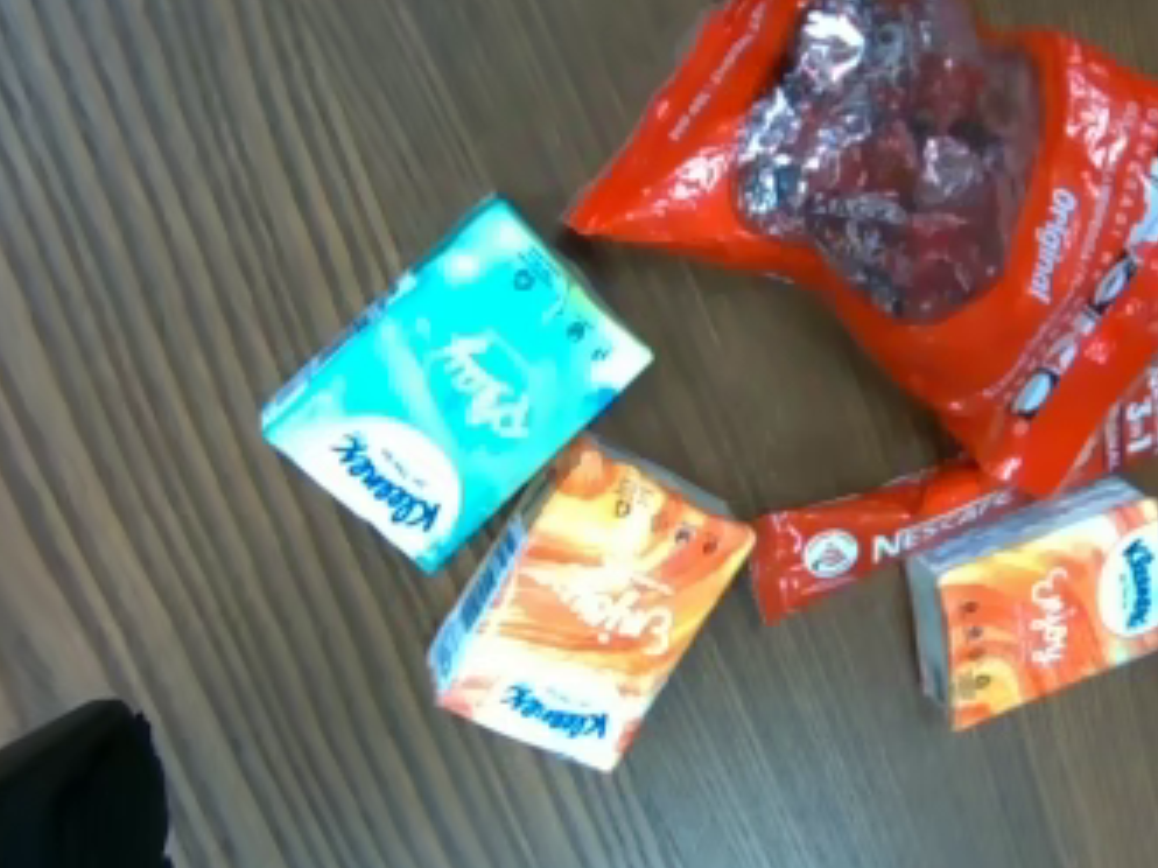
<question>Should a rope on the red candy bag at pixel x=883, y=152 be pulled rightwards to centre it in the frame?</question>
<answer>No</answer>
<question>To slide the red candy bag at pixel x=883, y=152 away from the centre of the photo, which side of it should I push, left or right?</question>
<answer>Left</answer>
